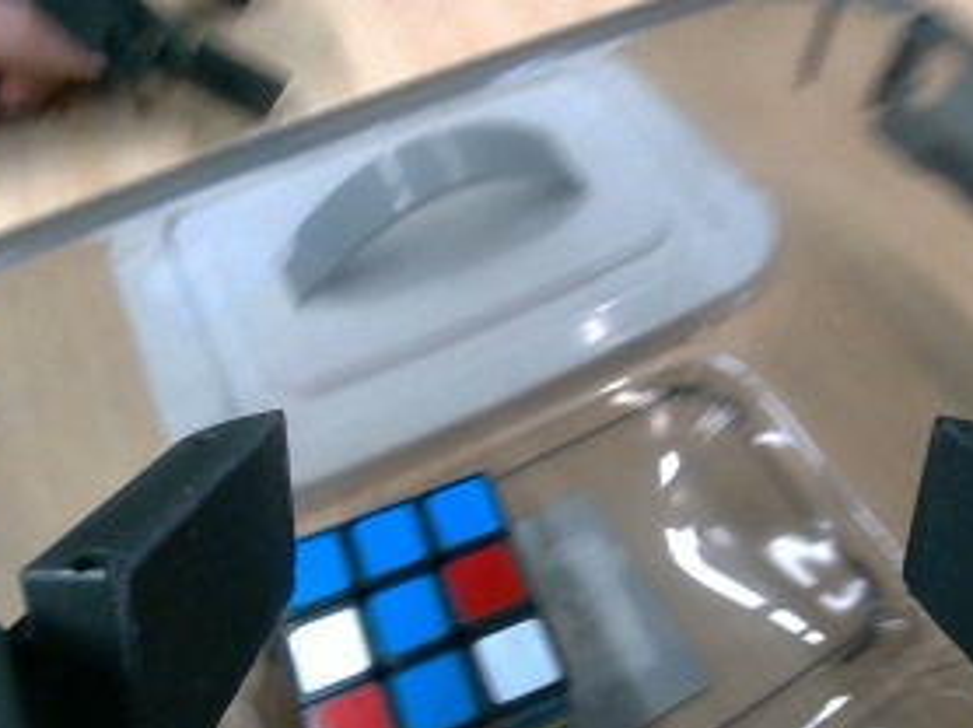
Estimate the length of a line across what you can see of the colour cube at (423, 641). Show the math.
Real size ≈ 5.4 cm
Edges: (296, 689), (529, 602)
Apparent size = sqrt((529 - 296)^2 + (689 - 602)^2) = 249 px
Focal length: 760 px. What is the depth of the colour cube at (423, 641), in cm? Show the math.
Depth = focal length * real size / apparent size = 760 * 5.4 / 249 = 16.5 cm
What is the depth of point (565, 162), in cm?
32.8
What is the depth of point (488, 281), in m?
0.30
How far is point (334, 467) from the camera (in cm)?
24.9
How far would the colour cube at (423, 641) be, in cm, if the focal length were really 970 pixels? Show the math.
Depth = focal length * real size / apparent size = 970 * 5.4 / 249 = 21.0 cm
